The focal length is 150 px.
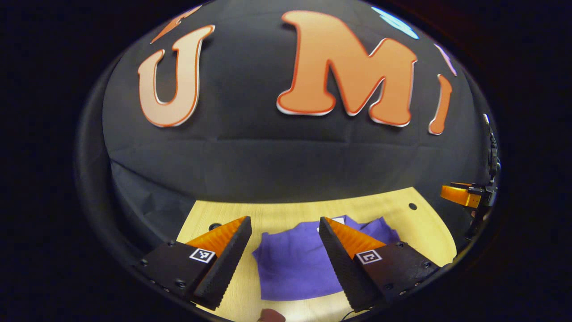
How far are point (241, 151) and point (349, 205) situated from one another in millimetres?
469

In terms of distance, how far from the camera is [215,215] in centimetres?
46.4

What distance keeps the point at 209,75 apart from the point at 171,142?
0.725 ft

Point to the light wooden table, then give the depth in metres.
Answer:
(286, 213), 0.495 metres

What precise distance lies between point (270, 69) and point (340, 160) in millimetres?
322

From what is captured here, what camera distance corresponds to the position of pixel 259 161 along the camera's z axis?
36.8 centimetres

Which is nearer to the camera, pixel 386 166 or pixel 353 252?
pixel 353 252

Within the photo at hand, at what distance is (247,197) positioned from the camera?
47.9 centimetres

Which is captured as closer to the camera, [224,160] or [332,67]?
[332,67]

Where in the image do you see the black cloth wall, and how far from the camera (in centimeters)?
(286,157), 36.6 centimeters

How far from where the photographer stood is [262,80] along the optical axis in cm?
24.1

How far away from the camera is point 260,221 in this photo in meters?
0.461

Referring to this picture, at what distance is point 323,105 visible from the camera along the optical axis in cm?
27.6

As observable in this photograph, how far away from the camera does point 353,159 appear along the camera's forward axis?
1.297ft

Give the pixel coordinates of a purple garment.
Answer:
(295,264)

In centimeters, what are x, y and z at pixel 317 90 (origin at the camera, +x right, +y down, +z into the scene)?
(6.4, -17.0, 25.2)

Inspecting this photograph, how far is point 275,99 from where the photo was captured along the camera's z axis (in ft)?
0.898

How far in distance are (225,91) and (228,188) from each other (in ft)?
1.098

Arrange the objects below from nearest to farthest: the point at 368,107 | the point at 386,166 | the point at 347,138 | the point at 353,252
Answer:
the point at 353,252
the point at 368,107
the point at 347,138
the point at 386,166

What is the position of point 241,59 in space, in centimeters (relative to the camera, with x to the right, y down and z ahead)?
(-8.5, -22.8, 19.6)
